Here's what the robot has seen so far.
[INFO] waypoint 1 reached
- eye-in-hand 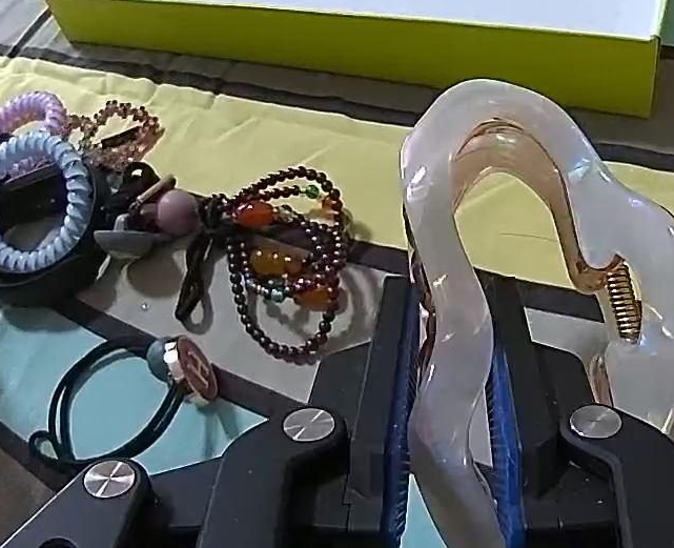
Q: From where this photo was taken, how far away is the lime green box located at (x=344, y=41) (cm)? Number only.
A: 21.0
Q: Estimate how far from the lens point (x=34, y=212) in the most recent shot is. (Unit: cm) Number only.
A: 23.4
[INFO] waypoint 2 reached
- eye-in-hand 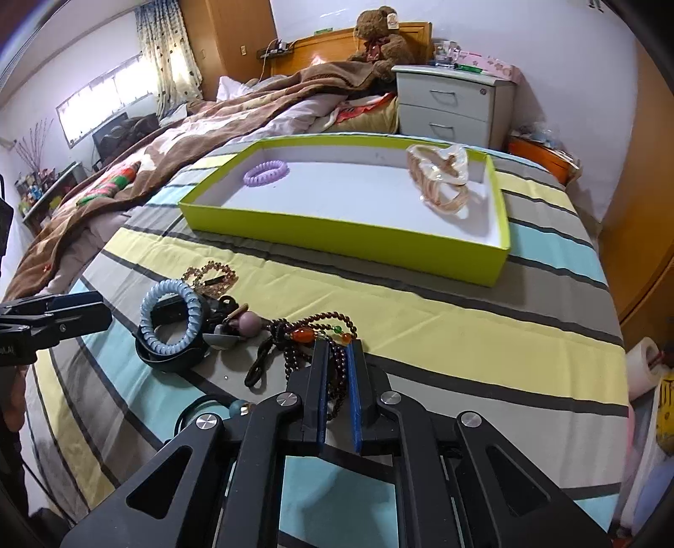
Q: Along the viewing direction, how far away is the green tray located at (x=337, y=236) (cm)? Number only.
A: 16.5
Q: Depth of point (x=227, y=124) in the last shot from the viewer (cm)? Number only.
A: 82.6
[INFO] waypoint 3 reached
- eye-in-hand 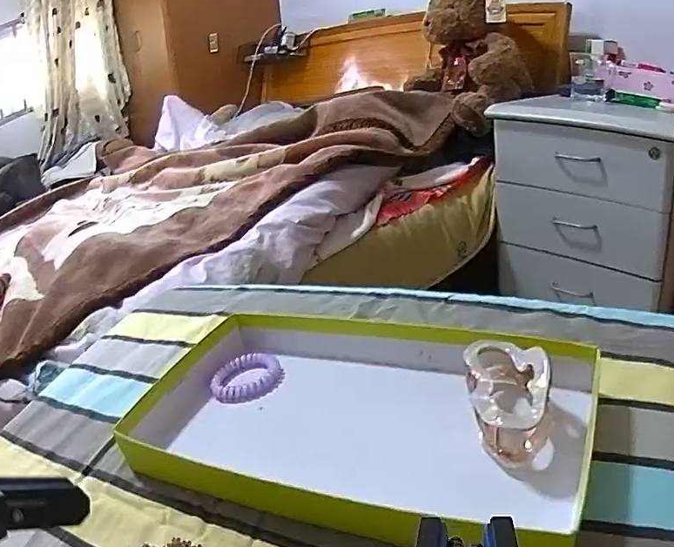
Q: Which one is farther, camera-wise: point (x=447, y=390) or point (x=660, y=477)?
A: point (x=447, y=390)
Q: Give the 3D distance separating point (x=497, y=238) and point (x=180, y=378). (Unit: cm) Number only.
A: 93.1
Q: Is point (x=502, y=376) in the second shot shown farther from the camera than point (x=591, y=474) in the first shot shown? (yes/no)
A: yes
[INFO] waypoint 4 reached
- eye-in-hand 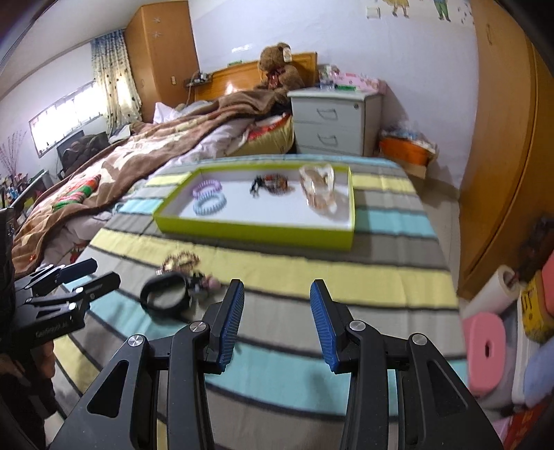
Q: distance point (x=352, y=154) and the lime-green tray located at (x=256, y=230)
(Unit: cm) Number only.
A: 91.2
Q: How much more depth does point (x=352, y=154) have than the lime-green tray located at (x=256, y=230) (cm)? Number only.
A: 72.1
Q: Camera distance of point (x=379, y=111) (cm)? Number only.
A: 100.1
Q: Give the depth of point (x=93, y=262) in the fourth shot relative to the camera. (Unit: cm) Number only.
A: 18.7
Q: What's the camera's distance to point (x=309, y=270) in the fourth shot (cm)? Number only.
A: 21.9
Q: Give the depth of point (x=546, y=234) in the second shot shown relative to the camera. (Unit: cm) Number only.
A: 16.8
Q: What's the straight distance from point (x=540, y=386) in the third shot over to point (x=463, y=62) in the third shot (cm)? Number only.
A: 114.3
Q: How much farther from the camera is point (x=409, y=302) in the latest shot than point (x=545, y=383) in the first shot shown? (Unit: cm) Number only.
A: 8.4
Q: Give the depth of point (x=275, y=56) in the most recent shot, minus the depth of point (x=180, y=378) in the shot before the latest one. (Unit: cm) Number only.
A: 57.7
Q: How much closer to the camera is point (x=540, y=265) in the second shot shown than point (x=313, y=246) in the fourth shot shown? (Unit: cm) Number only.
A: 8.8
